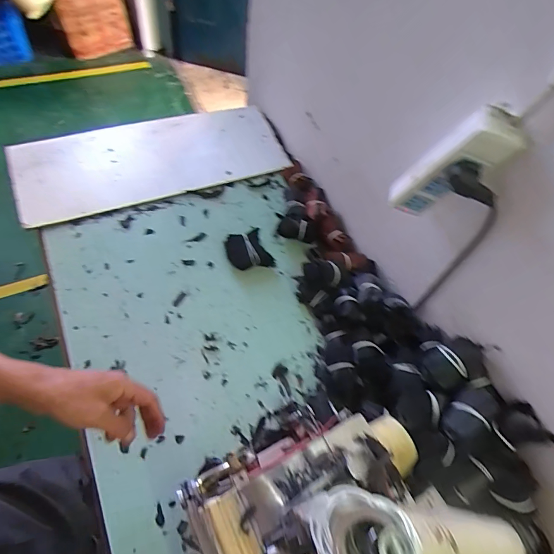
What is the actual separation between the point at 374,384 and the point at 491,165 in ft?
1.109

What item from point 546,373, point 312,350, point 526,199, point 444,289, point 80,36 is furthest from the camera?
point 80,36

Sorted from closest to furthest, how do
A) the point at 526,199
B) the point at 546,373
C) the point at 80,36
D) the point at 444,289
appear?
the point at 526,199 → the point at 546,373 → the point at 444,289 → the point at 80,36

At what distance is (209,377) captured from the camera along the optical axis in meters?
0.590

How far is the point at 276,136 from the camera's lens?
87.4 cm

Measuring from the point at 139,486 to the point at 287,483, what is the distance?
0.227 m

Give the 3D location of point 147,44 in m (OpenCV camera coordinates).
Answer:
(-0.638, -1.142, 1.819)

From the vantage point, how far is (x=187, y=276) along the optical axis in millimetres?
675

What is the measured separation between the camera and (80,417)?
37.0 centimetres

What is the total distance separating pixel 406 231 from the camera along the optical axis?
3.040 feet

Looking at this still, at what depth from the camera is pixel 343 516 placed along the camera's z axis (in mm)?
239

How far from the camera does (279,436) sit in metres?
0.562

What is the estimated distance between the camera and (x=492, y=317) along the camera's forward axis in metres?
0.501

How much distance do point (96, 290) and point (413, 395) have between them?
21.12 inches

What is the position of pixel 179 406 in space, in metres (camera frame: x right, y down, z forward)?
(-0.149, 0.198, 0.565)

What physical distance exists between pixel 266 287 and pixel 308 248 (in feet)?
0.394

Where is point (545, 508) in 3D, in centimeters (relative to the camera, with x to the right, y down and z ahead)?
(38.4, 33.2, 53.0)

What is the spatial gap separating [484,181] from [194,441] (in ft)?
1.687

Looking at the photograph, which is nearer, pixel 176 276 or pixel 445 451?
pixel 445 451

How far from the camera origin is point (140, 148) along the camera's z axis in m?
0.781

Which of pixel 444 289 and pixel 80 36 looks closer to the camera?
pixel 444 289

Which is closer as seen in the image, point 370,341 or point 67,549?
point 67,549

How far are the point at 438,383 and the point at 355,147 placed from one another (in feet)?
1.702
